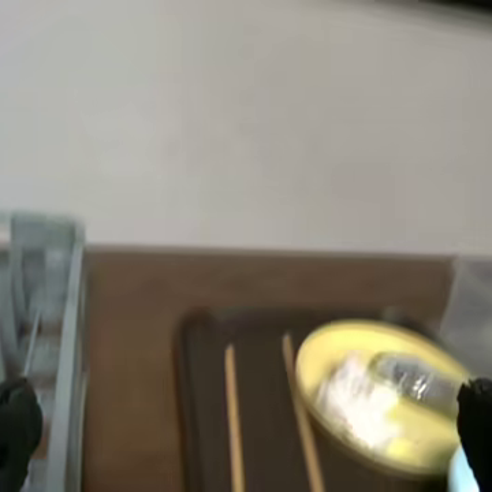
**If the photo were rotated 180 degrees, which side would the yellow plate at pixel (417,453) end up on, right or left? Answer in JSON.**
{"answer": "left"}

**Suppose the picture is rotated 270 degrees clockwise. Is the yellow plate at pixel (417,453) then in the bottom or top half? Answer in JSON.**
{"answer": "top"}

